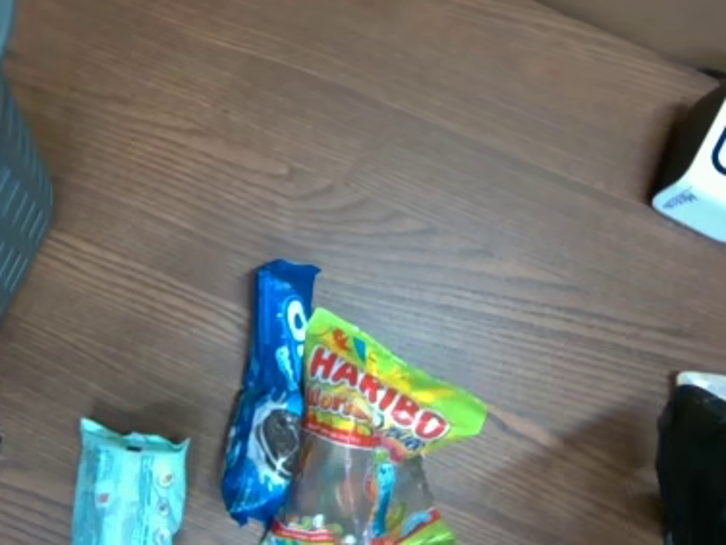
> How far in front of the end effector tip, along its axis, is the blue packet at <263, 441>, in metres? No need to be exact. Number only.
0.25
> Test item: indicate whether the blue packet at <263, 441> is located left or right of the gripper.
left
